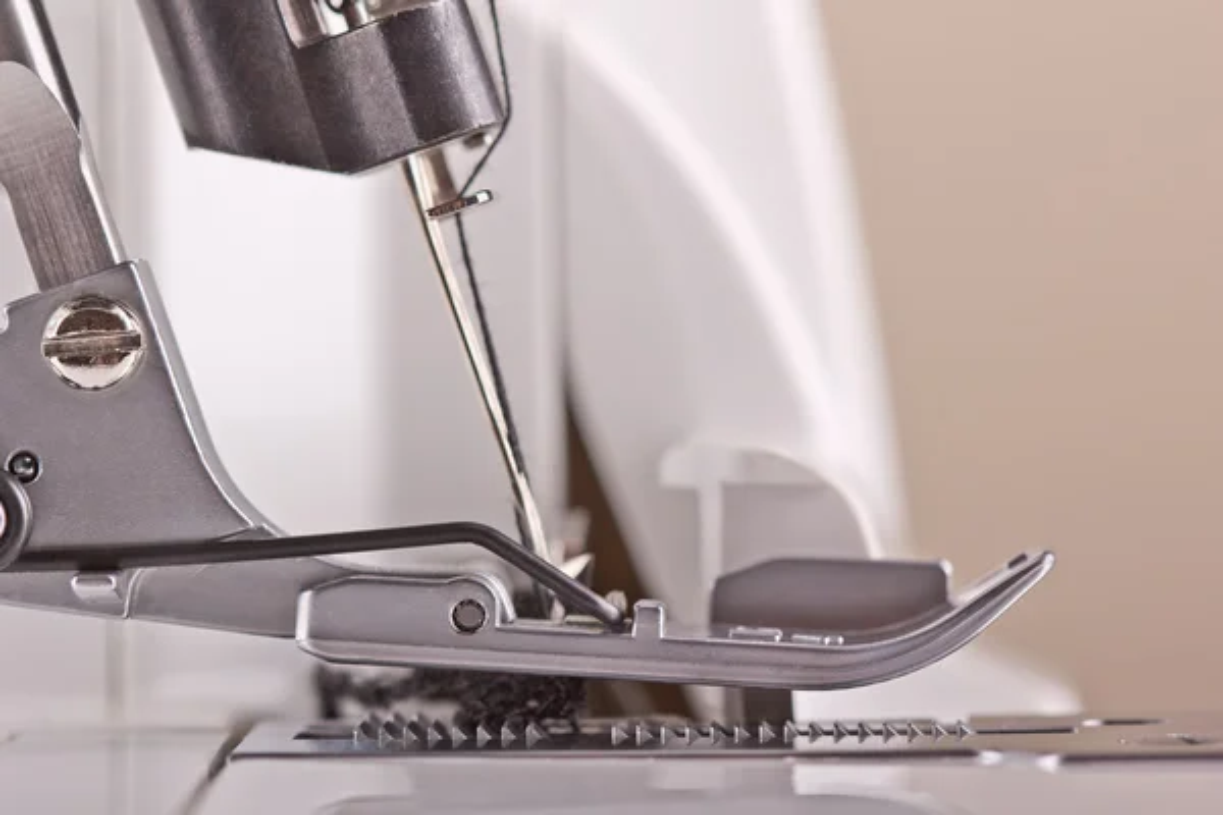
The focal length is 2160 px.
<question>Estimate the camera's range to the spot at (420, 655). (in millimeters) Answer in a sentence.</question>
<answer>The distance between the lens and the spot at (420, 655) is 122 mm.</answer>
<question>Estimate the camera's range to the chrome metal part at (641, 644). (in millimeters) Answer in a sentence.</question>
<answer>The distance between the lens and the chrome metal part at (641, 644) is 122 mm.</answer>
<question>Estimate the camera's range to the metal screw at (92, 343). (in millimeters) Answer in a sentence.</question>
<answer>The distance between the lens and the metal screw at (92, 343) is 122 mm.</answer>
<question>Estimate the camera's range to the spot at (891, 650). (in millimeters) Answer in a sentence.</question>
<answer>The distance between the lens and the spot at (891, 650) is 123 mm.</answer>
